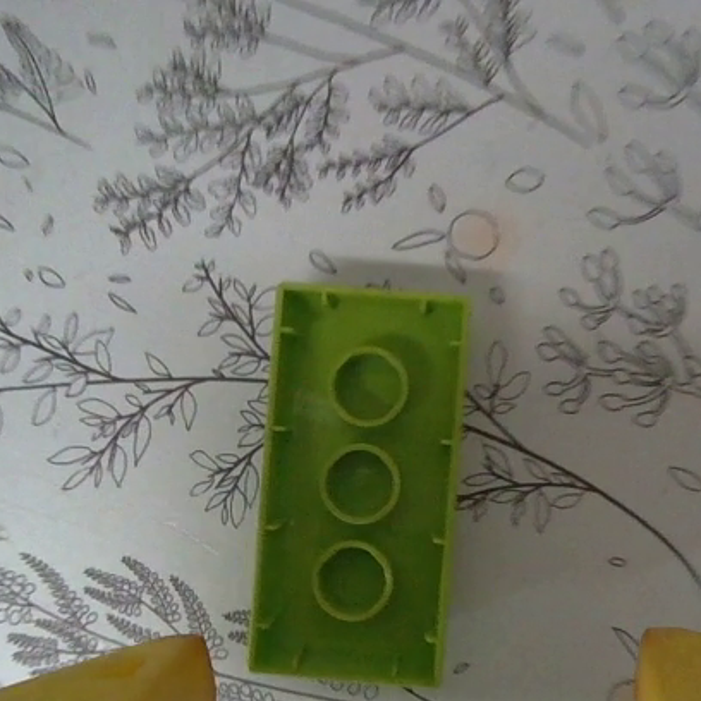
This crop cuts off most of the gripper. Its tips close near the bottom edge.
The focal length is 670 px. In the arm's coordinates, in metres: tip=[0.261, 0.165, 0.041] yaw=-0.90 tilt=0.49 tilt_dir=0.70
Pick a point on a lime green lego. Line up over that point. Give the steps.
Lime green lego: at (359, 481)
Spot straight below the gripper: (426, 633)
Error right in the picture: about -0.011 m
Error up in the picture: about 0.025 m
Picture right, in the arm's axes = (cos(yaw), sin(yaw)) = (cos(-0.90), sin(-0.90)) = (0.622, -0.783)
Picture up, in the arm's axes = (-sin(yaw), cos(yaw)) = (0.783, 0.622)
Move = error right * picture right + error up * picture up = -0.011 * (0.622, -0.783) + 0.025 * (0.783, 0.622) = (0.013, 0.024) m
Goal = tip + move = (0.261, 0.165) + (0.013, 0.024) = (0.274, 0.189) m
Length of the move = sqrt(0.013^2 + 0.024^2) = 0.027 m
Lined up before moving (within 0.02 m)? 0.027 >= 0.02, so no
